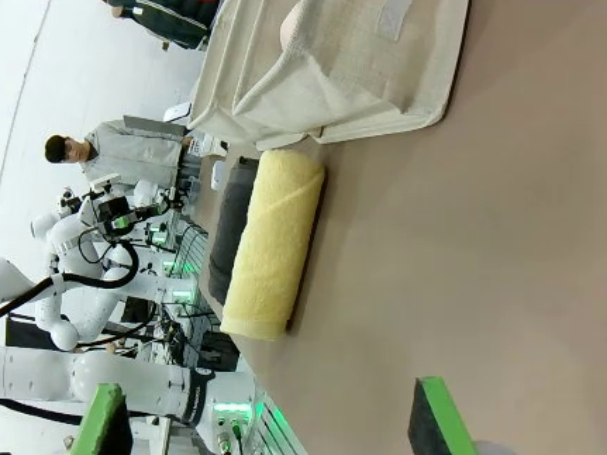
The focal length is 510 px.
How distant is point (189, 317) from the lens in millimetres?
2115

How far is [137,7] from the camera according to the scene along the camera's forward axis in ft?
13.500

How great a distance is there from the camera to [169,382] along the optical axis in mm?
995

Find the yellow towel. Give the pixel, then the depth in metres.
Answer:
(273,241), 0.553 metres

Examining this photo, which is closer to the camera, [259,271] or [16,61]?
[259,271]

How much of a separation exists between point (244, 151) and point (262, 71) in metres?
0.448

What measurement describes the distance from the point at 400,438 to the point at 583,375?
0.161 meters

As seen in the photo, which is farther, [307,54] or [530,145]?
[307,54]

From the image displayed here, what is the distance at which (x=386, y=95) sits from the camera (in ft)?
1.204

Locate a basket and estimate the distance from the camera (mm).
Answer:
(345, 40), 345 mm

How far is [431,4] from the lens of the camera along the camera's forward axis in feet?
1.219

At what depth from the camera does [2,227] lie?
399.3 centimetres

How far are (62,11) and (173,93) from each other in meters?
1.341

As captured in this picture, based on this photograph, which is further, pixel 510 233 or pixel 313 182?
pixel 313 182

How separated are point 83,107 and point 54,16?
93.0 cm

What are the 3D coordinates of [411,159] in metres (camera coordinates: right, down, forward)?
(0.091, -0.057, 0.422)

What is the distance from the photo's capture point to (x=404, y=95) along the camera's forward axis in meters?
0.375

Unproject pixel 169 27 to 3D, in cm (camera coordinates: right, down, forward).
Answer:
(-113.5, -174.7, 410.6)

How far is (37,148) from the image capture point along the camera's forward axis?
13.405 feet
